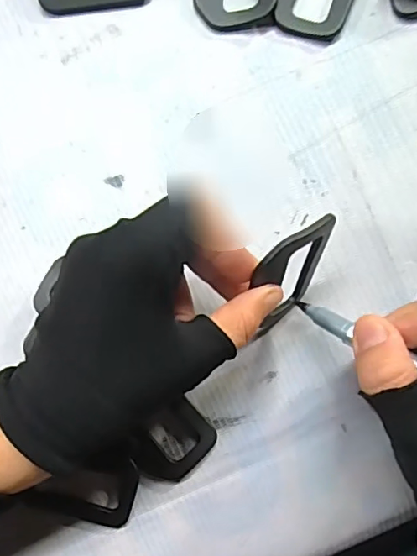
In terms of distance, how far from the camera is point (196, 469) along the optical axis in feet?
0.830

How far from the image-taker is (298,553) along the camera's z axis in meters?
0.251

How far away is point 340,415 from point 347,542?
6.7cm

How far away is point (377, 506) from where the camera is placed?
258mm

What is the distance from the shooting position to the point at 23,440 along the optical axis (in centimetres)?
17.8

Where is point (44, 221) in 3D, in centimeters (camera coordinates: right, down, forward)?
(-8.7, -2.9, 27.0)

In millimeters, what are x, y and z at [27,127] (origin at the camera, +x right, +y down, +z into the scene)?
(-96, -78, 276)

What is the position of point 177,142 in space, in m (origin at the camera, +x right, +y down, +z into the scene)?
(-0.017, -0.068, 0.279)

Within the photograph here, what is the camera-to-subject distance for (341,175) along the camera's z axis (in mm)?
278

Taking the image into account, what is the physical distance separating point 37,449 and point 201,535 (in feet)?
0.380

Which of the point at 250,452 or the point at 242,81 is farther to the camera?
the point at 242,81

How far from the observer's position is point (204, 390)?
25.9 cm

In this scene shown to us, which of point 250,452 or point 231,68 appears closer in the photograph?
point 250,452

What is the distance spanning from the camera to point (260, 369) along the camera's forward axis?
0.861 feet

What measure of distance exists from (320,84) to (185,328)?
0.158 m

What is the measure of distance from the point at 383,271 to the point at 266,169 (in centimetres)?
7.9

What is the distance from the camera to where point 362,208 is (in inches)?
10.82

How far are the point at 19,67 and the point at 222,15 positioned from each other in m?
0.108

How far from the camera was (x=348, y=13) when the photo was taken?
291 mm

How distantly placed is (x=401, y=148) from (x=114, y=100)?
0.148 meters
